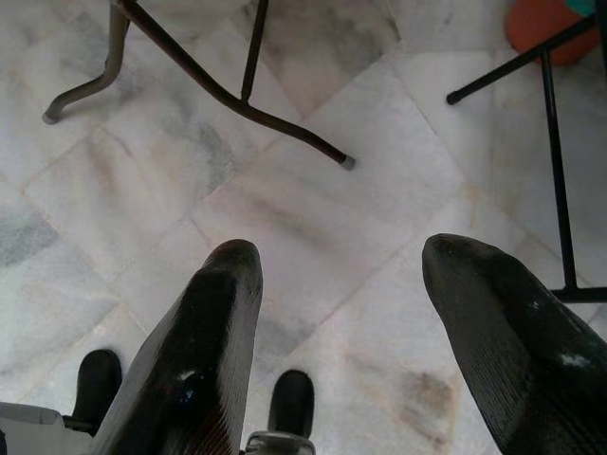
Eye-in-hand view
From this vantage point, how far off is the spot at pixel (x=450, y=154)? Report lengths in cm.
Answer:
About 76.1 centimeters from the camera.
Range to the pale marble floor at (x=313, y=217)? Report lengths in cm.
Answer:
The depth is 72.3 centimeters.
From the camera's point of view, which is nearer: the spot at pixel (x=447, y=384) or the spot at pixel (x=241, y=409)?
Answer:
Looks like the spot at pixel (x=241, y=409).
